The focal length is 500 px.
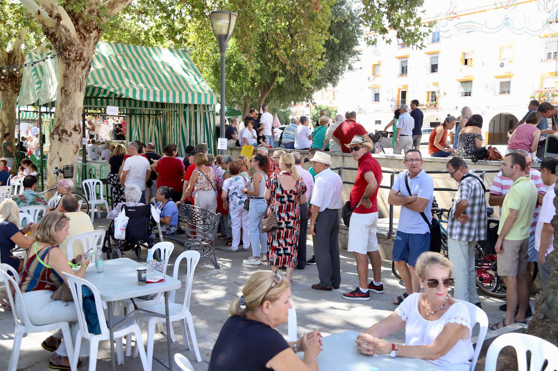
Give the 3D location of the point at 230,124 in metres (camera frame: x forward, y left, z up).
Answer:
(14.99, 1.45, 1.81)

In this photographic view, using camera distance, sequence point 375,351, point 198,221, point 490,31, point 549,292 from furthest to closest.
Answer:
1. point 490,31
2. point 198,221
3. point 549,292
4. point 375,351

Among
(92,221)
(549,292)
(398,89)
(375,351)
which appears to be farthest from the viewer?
(398,89)

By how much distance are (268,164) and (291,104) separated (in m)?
18.0

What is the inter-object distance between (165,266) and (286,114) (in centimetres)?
4446

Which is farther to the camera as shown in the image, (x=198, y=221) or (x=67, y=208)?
(x=198, y=221)

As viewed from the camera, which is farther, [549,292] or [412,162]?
[412,162]

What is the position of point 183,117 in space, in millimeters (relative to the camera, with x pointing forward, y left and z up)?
(14070, 2660, 1894)

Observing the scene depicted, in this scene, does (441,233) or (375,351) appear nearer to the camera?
(375,351)

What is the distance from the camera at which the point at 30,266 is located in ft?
13.9

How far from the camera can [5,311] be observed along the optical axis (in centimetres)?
550

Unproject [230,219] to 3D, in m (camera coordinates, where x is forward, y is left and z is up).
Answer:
(9.01, 0.87, -0.61)

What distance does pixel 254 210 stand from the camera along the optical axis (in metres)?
7.82

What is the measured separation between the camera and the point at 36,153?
888 inches

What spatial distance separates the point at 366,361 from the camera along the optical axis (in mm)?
2797

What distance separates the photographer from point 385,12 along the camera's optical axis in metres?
10.9

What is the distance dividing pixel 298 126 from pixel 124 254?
613 centimetres

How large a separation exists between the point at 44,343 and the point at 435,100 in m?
44.1

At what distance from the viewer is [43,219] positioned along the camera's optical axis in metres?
4.27

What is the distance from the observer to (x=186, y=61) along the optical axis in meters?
14.4

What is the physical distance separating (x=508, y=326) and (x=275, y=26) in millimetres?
12231

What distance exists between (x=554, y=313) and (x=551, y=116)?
19.5 ft

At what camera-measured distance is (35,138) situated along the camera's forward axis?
24.4 meters
